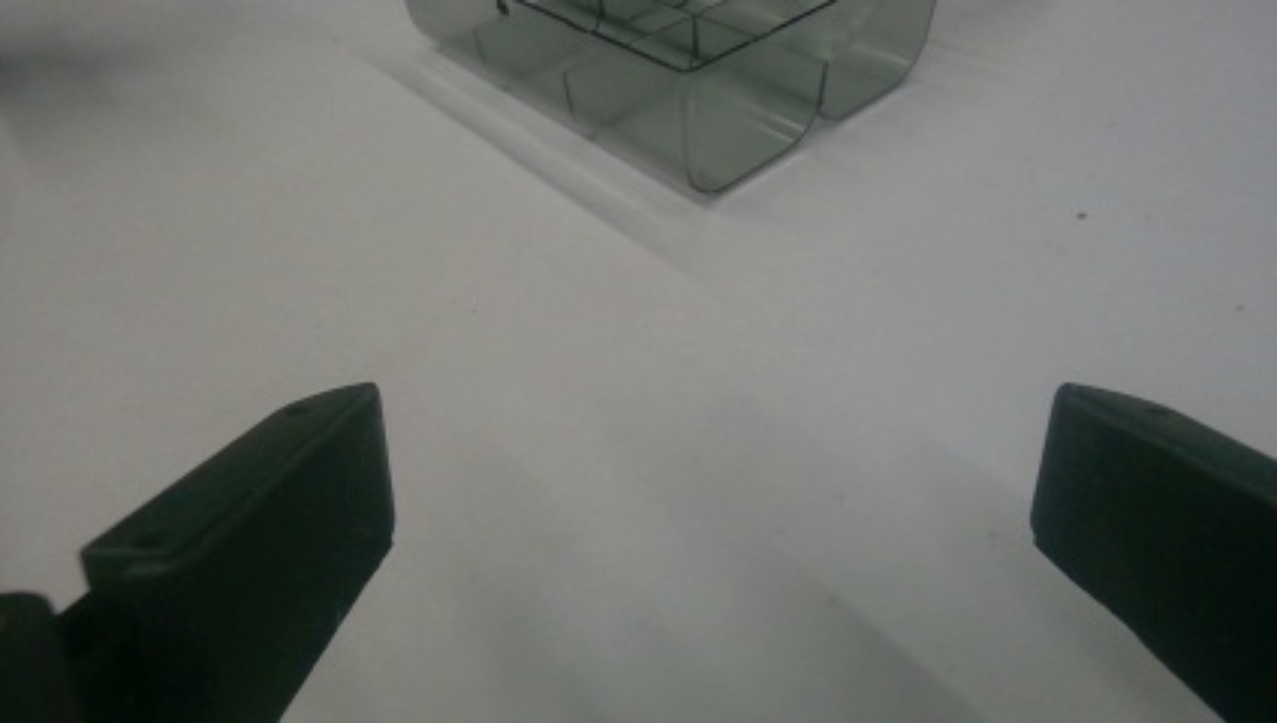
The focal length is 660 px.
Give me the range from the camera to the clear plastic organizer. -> 0.177 metres.
